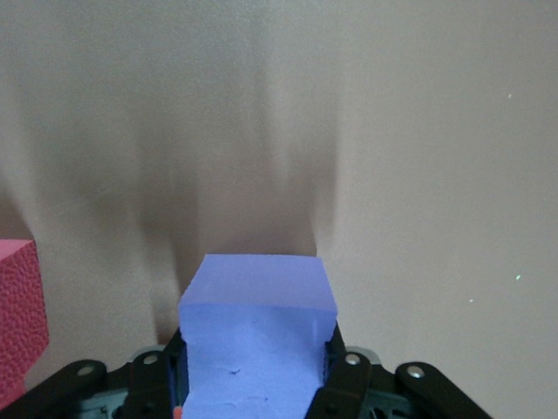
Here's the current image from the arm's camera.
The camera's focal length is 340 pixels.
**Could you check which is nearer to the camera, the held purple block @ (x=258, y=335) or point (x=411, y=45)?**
held purple block @ (x=258, y=335)

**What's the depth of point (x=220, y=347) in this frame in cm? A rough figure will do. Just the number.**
13

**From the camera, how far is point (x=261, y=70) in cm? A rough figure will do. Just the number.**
16

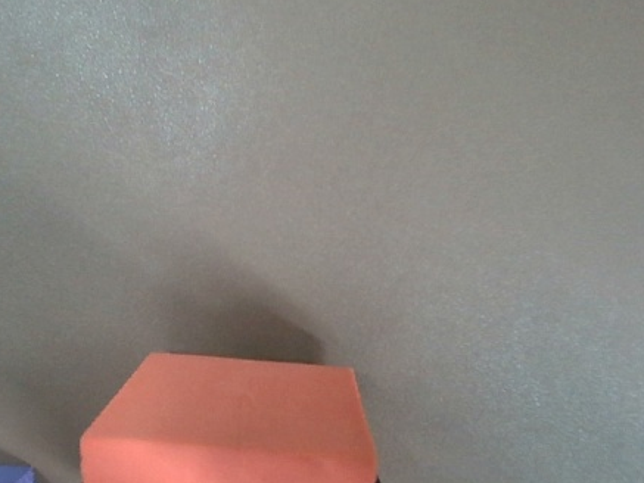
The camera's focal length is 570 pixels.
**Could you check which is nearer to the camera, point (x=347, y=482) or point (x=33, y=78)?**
point (x=347, y=482)

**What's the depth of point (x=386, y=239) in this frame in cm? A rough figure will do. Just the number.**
19

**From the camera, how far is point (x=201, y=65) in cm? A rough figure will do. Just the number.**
18

